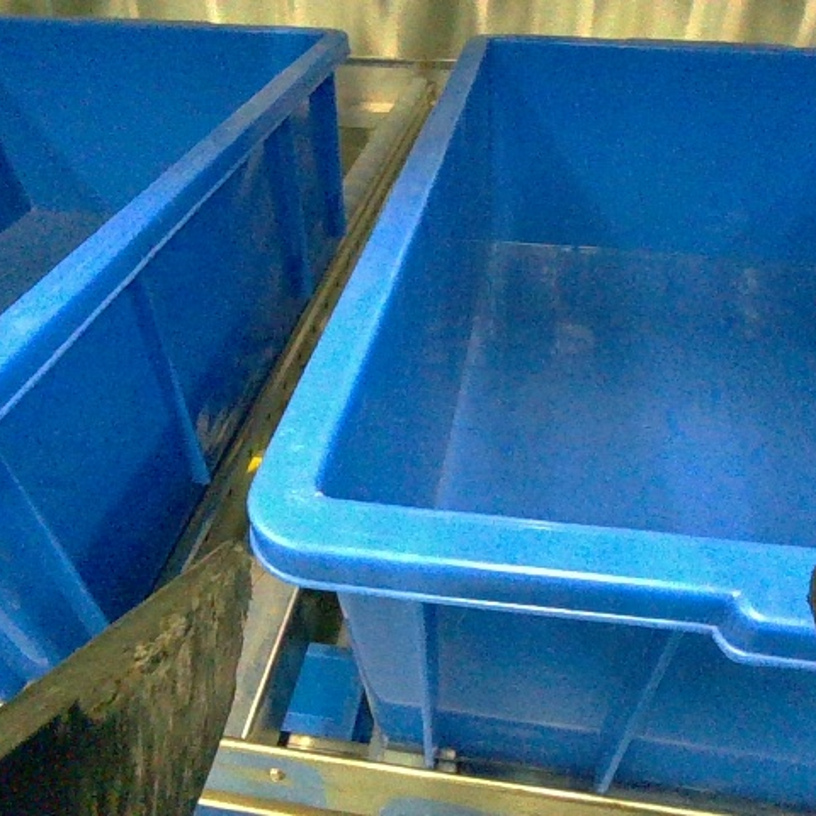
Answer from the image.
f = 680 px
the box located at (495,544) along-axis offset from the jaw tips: 0.041 meters
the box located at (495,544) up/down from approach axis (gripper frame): down by 0.032 meters
